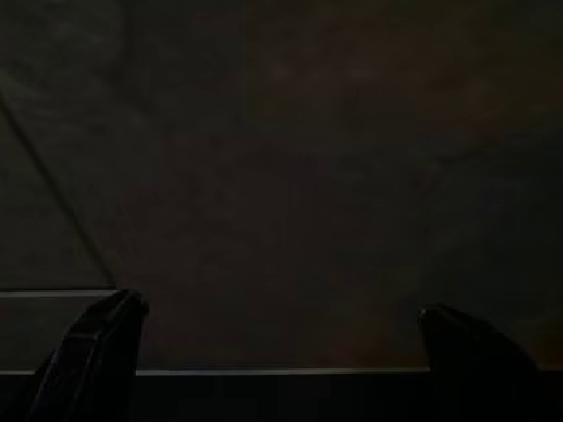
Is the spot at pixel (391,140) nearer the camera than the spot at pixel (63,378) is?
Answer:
no
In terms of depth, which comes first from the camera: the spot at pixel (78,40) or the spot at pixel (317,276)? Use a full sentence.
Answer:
For the spot at pixel (78,40) versus the spot at pixel (317,276), closer to the camera is the spot at pixel (78,40).
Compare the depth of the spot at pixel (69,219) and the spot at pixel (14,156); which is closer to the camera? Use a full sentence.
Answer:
Between the spot at pixel (69,219) and the spot at pixel (14,156), the one closer to the camera is the spot at pixel (14,156).
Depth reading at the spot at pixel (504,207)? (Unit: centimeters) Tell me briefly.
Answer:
The spot at pixel (504,207) sits 35.9 centimeters from the camera.
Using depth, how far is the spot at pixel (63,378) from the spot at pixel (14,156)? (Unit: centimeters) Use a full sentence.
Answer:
The distance of the spot at pixel (63,378) from the spot at pixel (14,156) is about 29.2 centimeters.
